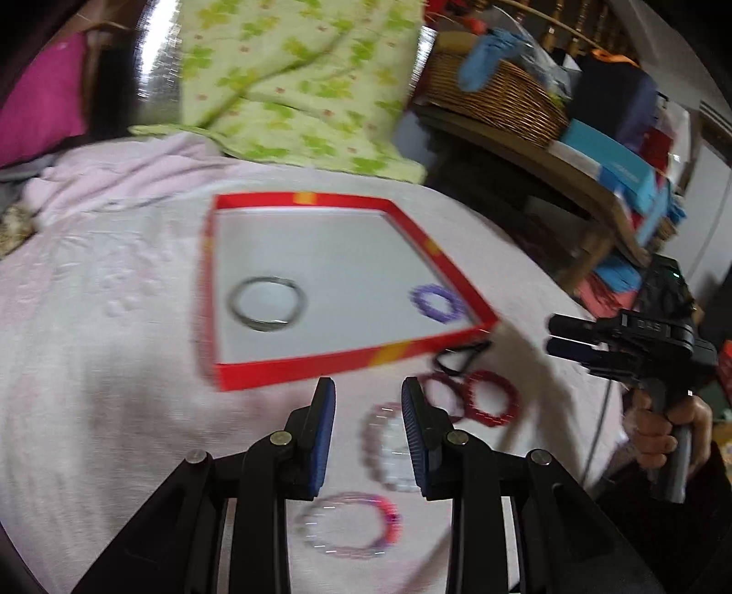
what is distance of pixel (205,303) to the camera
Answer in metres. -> 0.218
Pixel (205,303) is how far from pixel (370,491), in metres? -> 0.199
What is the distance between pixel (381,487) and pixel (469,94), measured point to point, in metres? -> 0.866
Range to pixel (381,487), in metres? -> 0.154
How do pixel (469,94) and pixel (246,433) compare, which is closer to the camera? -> pixel (246,433)
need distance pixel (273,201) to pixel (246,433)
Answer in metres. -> 0.300
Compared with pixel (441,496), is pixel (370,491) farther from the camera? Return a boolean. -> true
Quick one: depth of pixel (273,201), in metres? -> 0.345
